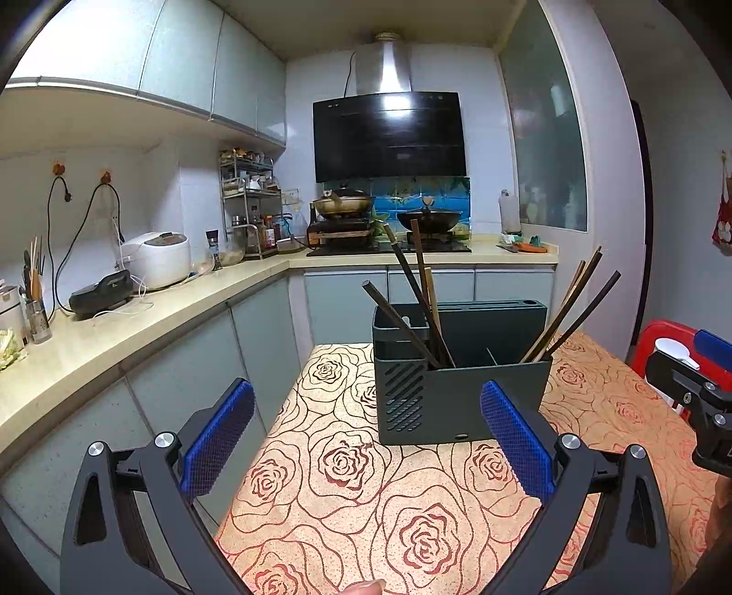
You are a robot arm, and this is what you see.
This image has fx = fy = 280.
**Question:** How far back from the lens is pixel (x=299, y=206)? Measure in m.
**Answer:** Looks like 1.659 m.

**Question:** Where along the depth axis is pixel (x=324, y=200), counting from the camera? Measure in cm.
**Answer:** About 128.5 cm from the camera.

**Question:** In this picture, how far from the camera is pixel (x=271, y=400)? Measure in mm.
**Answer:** About 1041 mm from the camera.

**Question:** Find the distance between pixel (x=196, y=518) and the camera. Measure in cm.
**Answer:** Approximately 4.2 cm.

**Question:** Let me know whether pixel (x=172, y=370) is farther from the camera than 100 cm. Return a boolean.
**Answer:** False

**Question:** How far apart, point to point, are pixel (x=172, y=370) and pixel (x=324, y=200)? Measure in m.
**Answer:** About 1.022 m, straight-line.

